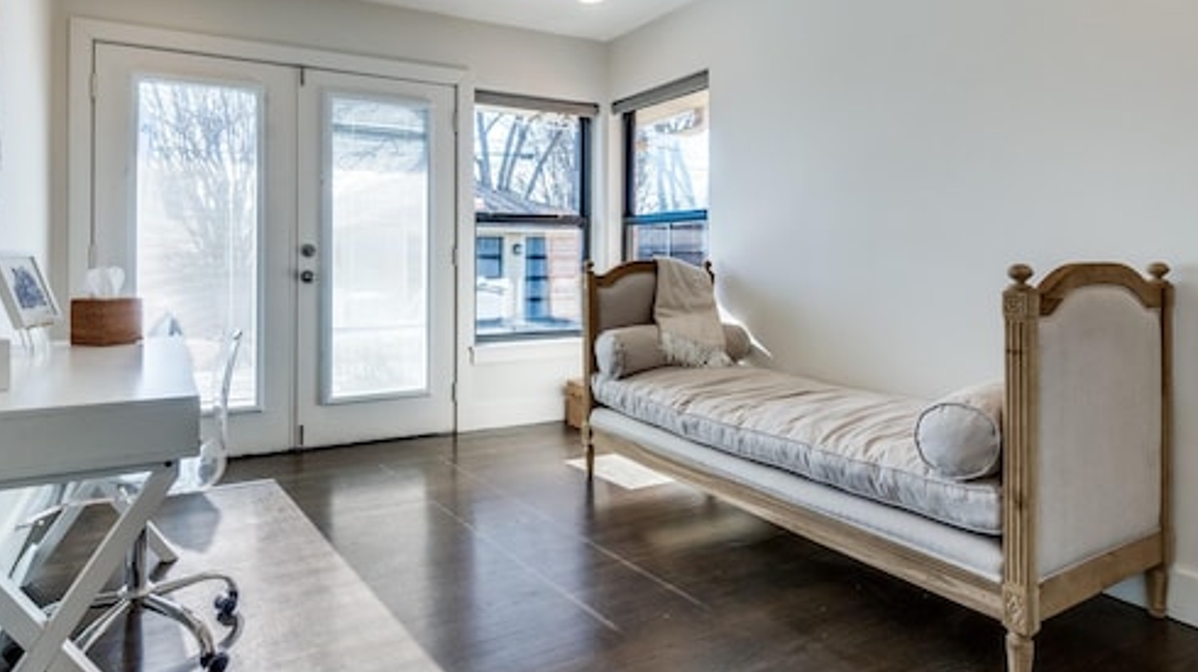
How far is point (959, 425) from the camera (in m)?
1.78
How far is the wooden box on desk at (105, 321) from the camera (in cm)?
230.5
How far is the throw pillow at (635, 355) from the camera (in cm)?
321.3
